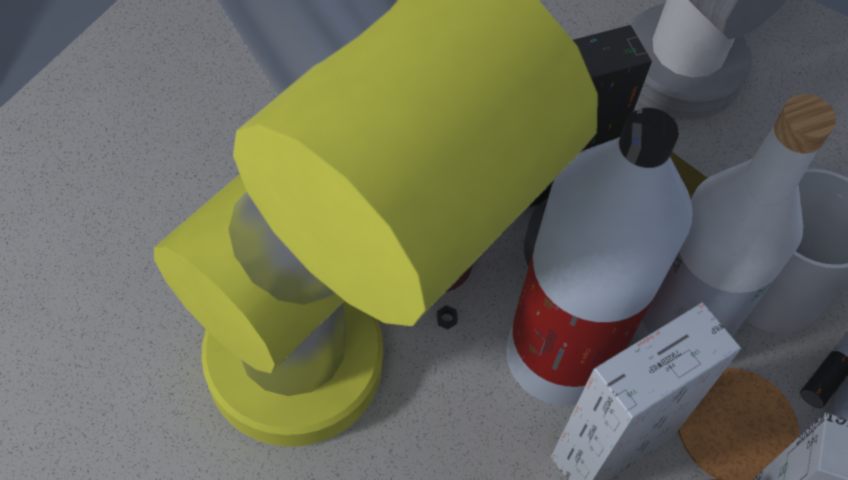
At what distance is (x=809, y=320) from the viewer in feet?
2.80

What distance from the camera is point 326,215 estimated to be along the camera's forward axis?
1.350 ft

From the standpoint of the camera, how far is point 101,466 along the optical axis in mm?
783

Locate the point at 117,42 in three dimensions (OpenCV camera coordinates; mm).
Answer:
(-288, -185, 981)

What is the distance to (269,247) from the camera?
547 mm

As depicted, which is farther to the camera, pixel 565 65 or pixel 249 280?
pixel 249 280

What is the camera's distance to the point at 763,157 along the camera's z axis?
63.0cm

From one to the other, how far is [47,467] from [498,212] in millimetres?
512

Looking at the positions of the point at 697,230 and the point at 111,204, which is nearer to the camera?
the point at 697,230

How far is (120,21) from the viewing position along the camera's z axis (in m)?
0.99

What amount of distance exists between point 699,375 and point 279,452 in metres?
0.33

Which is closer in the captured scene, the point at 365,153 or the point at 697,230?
the point at 365,153

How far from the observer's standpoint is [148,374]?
820mm

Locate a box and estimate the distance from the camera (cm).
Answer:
(643,396), 64.2 cm

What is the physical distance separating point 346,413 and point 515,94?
1.395 ft

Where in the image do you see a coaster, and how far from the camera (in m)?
(739, 426), 0.818 m

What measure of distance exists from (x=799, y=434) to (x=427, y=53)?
1.818ft

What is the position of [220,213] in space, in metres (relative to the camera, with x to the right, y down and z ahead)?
(-0.122, -0.016, 0.628)

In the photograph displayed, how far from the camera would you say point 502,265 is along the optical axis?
884 mm
